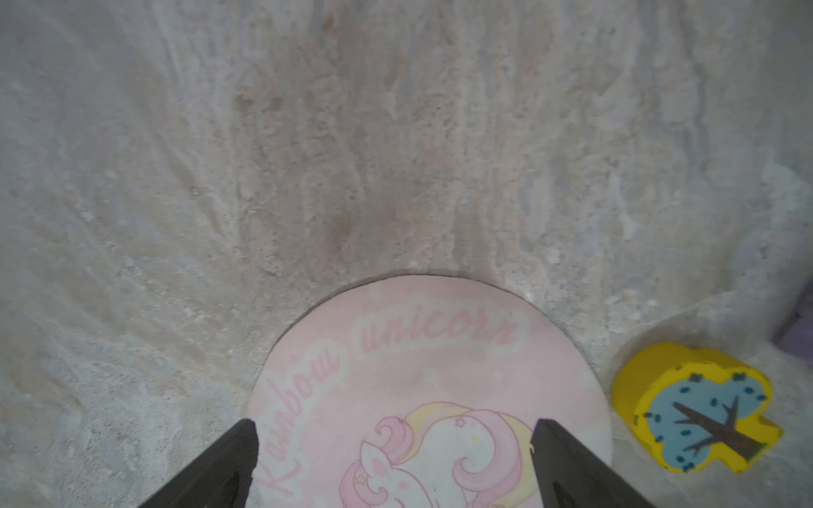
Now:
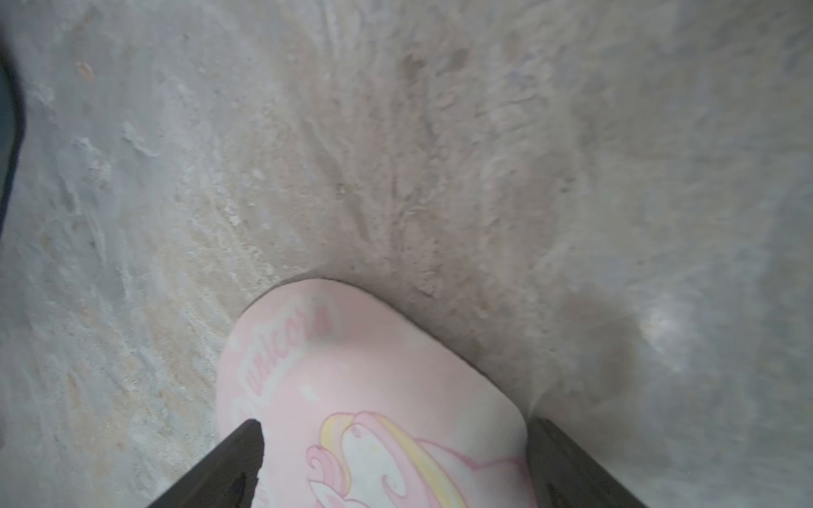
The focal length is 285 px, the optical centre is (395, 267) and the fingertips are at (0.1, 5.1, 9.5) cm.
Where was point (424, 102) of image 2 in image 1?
[255, 130]
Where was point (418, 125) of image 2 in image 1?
[252, 146]
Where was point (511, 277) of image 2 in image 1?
[328, 256]
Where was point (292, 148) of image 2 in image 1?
[146, 154]
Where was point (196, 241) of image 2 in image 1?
[41, 237]
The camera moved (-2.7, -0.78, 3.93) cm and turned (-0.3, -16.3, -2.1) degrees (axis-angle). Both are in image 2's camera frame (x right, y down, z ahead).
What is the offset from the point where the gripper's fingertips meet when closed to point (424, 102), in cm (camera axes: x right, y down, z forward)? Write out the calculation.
In image 1: (255, 130)
Lens distortion: small
Corrected for the turn = (255, 130) rotated by (0.3, 16.3, 2.1) degrees = (350, 137)
Parallax in x = 350 - 424 = -74 px
Pixels from centre = 350 - 395 = -45 px
Depth = (focal length · move right - pixels from centre · move ahead) / parallax = (285 · (-2.7) - (-45) · 3.93) / (-74) = (-769.5 - (-176.85)) / (-74) = -592.65 / (-74) = 8.0 cm
Right of the camera ≈ 0.8 cm
Down from the camera ≈ -4.3 cm
From the fingertips = (right, down, depth) - fingertips = (0.8, -4.3, 8.0) - (0.1, 5.1, 9.5) = (0.7, -9.4, -1.5) cm
If I closed now, would that point be between the fingertips? no
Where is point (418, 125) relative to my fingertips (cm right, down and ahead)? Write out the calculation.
In image 1: (252, 146)
Lens distortion: small
Corrected for the turn = (252, 146) rotated by (0.3, 16.3, 2.1) degrees = (347, 152)
Parallax in x = 347 - 418 = -71 px
Pixels from centre = 347 - 395 = -48 px
Depth = (focal length · move right - pixels from centre · move ahead) / parallax = (285 · (-2.7) - (-48) · 3.93) / (-71) = (-769.5 - (-188.64)) / (-71) = -580.86 / (-71) = 8.2 cm
Right of the camera ≈ 0.7 cm
Down from the camera ≈ -3.8 cm
From the fingertips = (right, down, depth) - fingertips = (0.7, -3.8, 8.2) - (0.1, 5.1, 9.5) = (0.6, -8.9, -1.3) cm
If I closed now, would that point be between the fingertips? no
